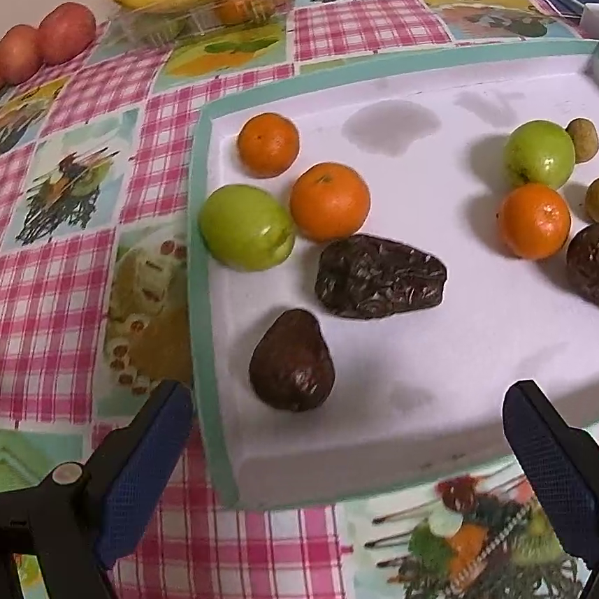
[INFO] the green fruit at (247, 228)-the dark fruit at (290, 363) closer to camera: dark fruit
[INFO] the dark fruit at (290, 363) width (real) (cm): 3
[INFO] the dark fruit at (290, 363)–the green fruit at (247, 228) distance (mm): 67
